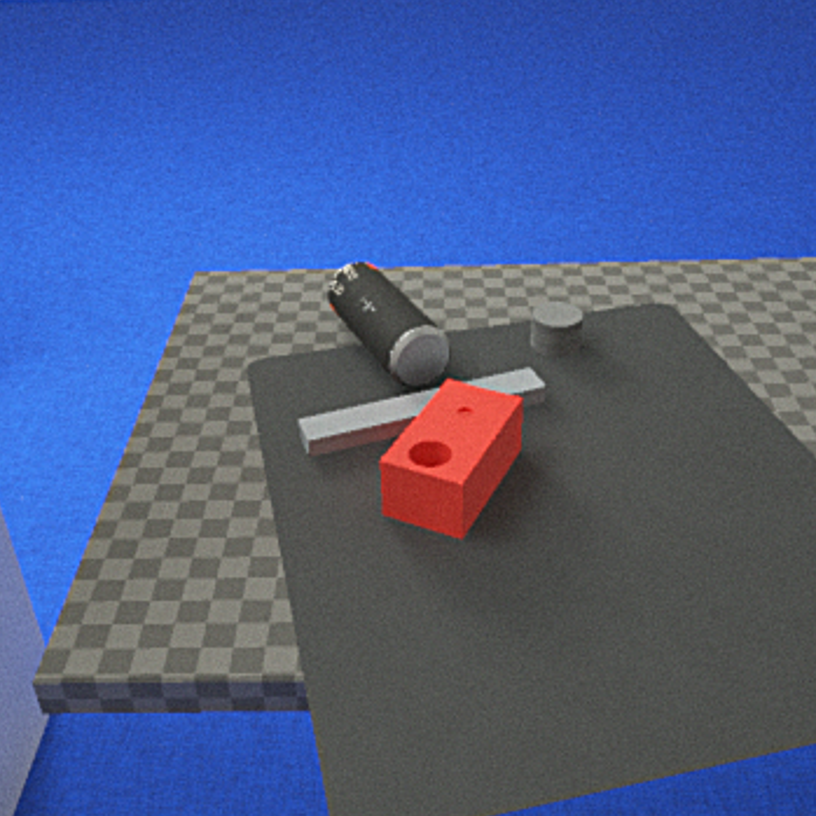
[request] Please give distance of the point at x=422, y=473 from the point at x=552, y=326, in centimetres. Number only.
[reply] 23
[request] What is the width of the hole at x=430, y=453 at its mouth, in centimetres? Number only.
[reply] 3
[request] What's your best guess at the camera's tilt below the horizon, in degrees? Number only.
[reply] 35
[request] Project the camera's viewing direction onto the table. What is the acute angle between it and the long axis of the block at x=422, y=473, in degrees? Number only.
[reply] 27
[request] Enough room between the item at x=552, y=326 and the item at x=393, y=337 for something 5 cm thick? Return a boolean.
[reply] true
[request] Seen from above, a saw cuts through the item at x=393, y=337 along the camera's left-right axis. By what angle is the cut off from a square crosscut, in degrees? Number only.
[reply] 25
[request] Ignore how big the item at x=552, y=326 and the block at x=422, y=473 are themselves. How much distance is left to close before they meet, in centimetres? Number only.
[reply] 13
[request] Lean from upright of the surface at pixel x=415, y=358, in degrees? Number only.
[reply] 0
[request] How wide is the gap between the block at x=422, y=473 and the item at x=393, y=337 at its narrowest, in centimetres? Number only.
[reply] 6
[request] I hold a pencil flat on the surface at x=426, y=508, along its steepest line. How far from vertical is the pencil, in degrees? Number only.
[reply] 0
